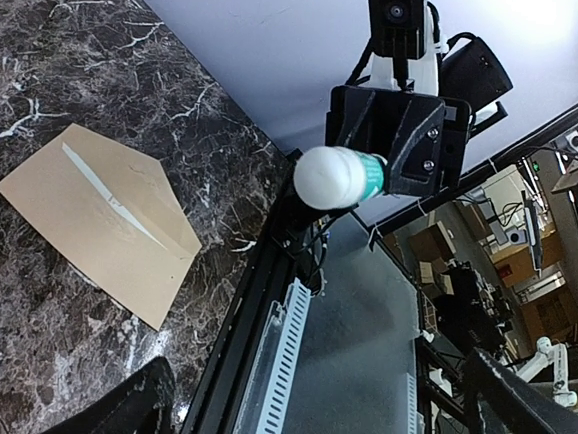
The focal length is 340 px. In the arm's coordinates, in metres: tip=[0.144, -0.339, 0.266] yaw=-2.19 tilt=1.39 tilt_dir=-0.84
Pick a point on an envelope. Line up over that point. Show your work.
Envelope: pixel (98, 198)
Spot straight below the gripper: (81, 412)
Error right in the picture: about -0.068 m, ignoring height (the point only appears right of the landing spot because of the viewpoint)
Error up in the picture: about 0.206 m
Picture right, in the arm's axes = (cos(yaw), sin(yaw)) = (cos(-2.19), sin(-2.19)) = (-0.580, -0.814)
Picture up, in the arm's axes = (-sin(yaw), cos(yaw)) = (0.814, -0.580)
Move = error right * picture right + error up * picture up = -0.068 * (-0.580, -0.814) + 0.206 * (0.814, -0.580) = (0.207, -0.064) m
New position = tip + move = (0.144, -0.339) + (0.207, -0.064) = (0.351, -0.403) m
Length of the move = sqrt(0.207^2 + (-0.064)^2) = 0.217 m
Lined up before moving (within 0.02 m)? 0.217 >= 0.02, so no
